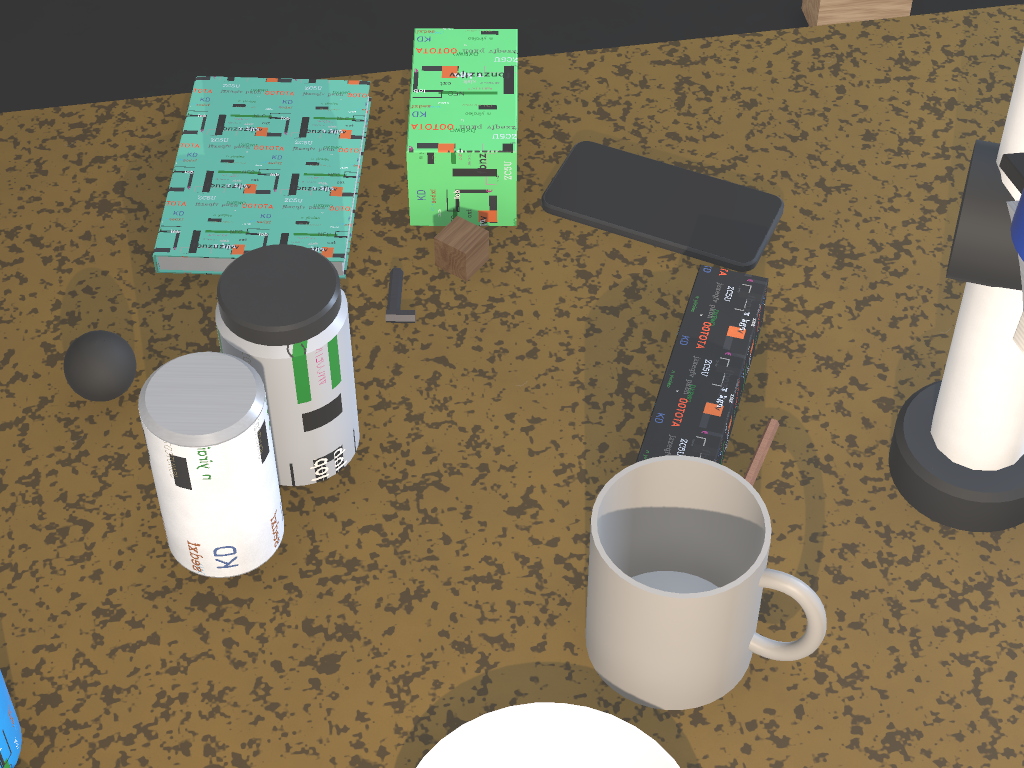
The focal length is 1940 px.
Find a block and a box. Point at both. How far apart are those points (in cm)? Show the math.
Block: at (461, 248), depth ≈ 122.2 cm
Box: at (707, 367), depth ≈ 113.3 cm
Offset across the image ≈ 16.5 cm
Depth offset = 122.2 - 113.3 = 8.9 cm
Total distance = √(offset across the image² + depth offset²) = √(16.5² + 8.9²) = 18.7 cm
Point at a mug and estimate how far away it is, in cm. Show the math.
Location: (684, 551)
Edge pixels: (626, 467), (733, 687)
Size in the image = √((733 - 626)² + (687 - 467)²) = 245 px
Actual size ≈ 13.3 cm
Distance from the camera = focal length × actual size / size in the image = 1940 × 13.3 / 245 = 105.3 cm
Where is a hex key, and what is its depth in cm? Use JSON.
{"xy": [396, 300], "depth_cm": 121.6}
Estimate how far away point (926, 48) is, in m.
1.394
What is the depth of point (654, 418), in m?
1.107
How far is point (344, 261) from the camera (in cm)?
124.4
